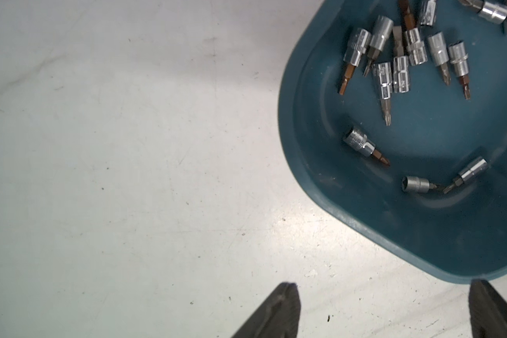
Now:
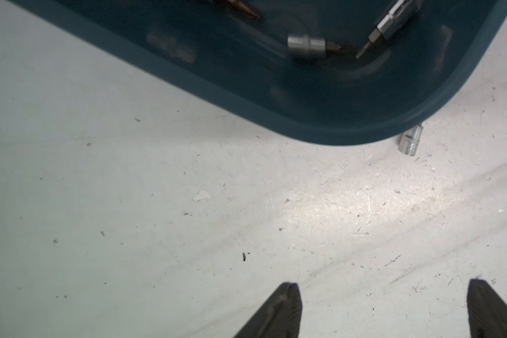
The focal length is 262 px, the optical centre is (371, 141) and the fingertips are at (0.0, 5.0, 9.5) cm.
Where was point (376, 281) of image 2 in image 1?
out of view
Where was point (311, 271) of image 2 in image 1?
[373, 330]
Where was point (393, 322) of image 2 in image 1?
out of view
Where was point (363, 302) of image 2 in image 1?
out of view
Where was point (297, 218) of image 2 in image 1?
[373, 291]
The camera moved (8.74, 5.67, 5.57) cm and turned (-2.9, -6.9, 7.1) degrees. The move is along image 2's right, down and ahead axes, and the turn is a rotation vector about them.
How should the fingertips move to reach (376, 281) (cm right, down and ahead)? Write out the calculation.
Match in image 1: out of view, so can't triangulate
Depth ≈ 18.5 cm
Right of the camera ≈ 0.3 cm
Down from the camera ≈ 9.2 cm
From the fingertips = (right, down, depth) - fingertips = (0.3, 9.2, 18.5) - (0.0, 5.0, 9.5) = (0.3, 4.2, 9.0) cm
Between the fingers? no
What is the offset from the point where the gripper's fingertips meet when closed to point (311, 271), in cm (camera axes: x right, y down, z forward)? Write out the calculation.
Match in image 1: (373, 330)
Lens distortion: small
Corrected for the turn = (373, 330) rotated by (2.9, 6.9, -7.1) degrees = (426, 309)
Parallax in x = 426 - 311 = 115 px
Pixels from centre = 426 - 371 = 55 px
Depth = (focal length × move right - pixels from centre × move ahead) / parallax = (262 × 8.74 - 55 × 5.57) / 115 = (2289.88 - 306.35) / 115 = 1983.53 / 115 = 17.2 cm
Right of the camera ≈ -3.9 cm
Down from the camera ≈ 8.0 cm
From the fingertips = (right, down, depth) - fingertips = (-3.9, 8.0, 17.2) - (0.0, 5.0, 9.5) = (-3.9, 3.0, 7.7) cm
Between the fingers? no
